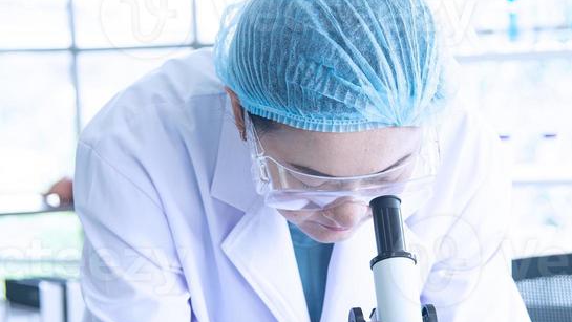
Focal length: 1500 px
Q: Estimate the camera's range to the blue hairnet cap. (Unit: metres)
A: 1.34 m
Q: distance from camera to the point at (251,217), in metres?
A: 1.52 m
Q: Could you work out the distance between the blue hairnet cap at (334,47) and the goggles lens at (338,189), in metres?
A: 0.13 m
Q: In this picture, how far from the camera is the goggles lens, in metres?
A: 1.38 m
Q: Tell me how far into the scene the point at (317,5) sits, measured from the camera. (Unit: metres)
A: 1.35 m
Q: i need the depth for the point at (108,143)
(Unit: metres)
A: 1.49 m
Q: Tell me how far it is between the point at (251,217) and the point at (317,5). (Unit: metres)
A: 0.26 m
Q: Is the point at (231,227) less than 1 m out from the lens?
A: no
